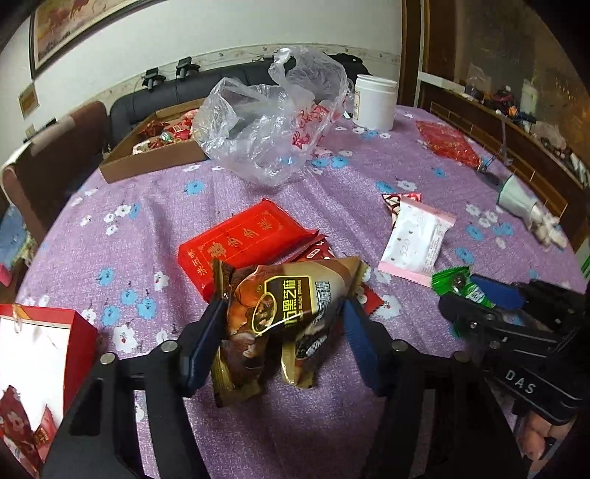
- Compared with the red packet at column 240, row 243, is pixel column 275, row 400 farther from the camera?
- no
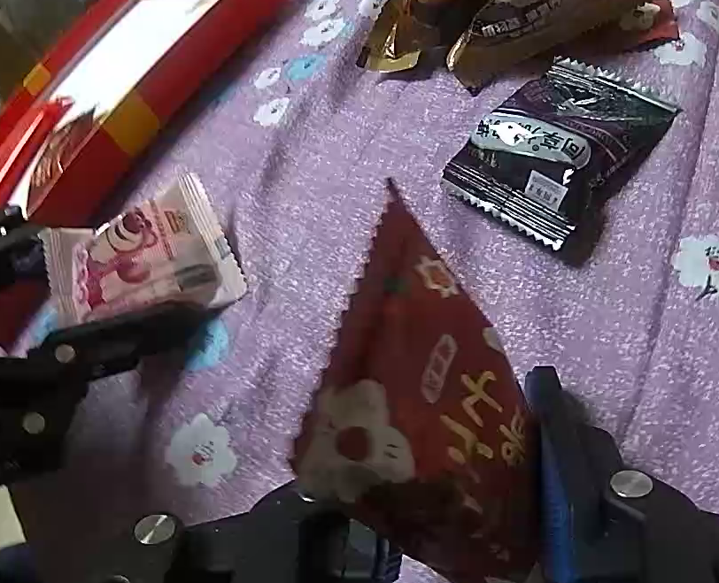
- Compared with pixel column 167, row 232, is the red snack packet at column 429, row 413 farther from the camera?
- no
